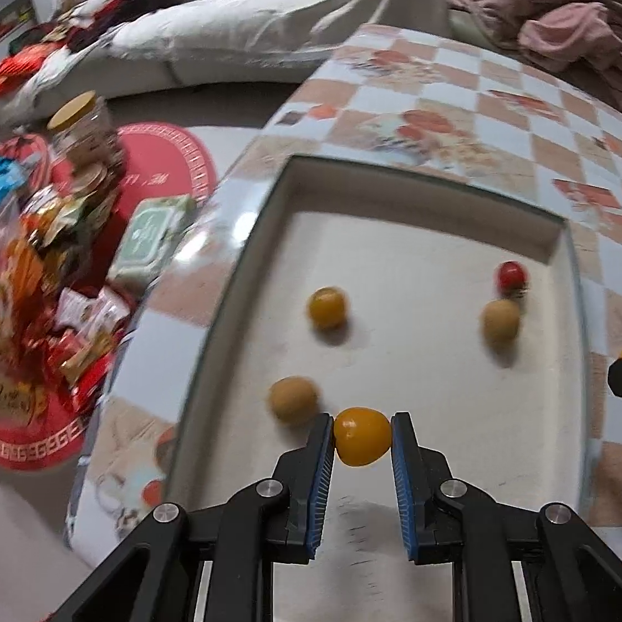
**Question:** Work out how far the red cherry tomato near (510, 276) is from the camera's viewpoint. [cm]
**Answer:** 20.4 centimeters.

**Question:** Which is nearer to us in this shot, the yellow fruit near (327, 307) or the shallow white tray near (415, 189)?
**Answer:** The yellow fruit.

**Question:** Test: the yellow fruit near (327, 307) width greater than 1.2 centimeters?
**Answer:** Yes.

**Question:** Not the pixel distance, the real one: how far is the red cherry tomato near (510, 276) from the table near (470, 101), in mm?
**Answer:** 266 millimeters.

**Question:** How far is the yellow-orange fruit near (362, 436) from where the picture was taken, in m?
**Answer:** 0.110 meters.

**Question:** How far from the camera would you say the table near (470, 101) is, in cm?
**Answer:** 32.0 centimeters.

